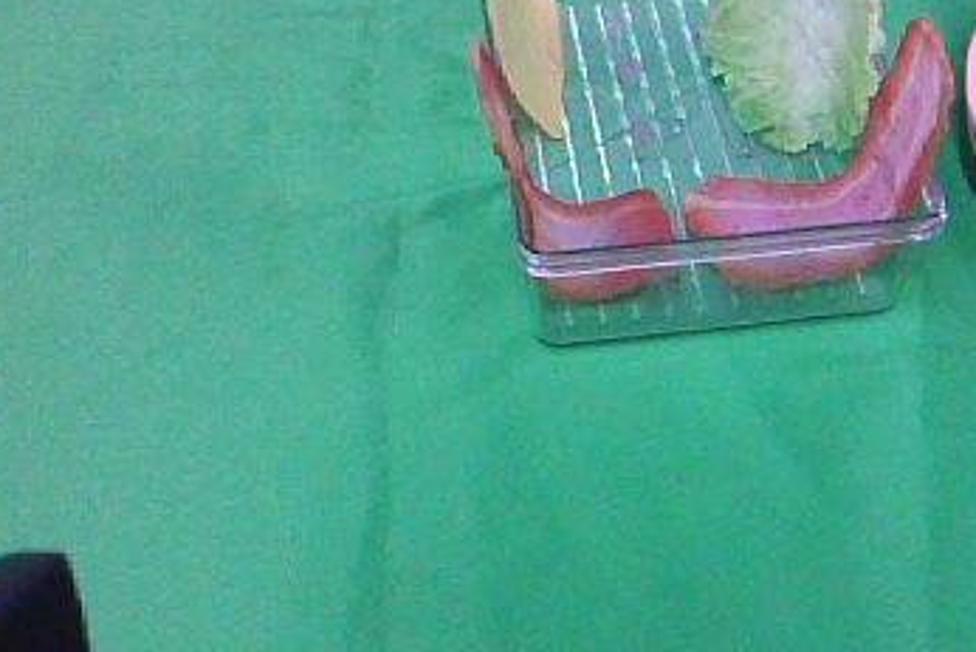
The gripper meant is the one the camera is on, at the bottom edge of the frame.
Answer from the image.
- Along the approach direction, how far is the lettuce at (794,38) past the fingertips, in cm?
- 39.1 cm.
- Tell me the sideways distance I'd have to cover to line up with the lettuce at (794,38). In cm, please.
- 6.2 cm to the right.
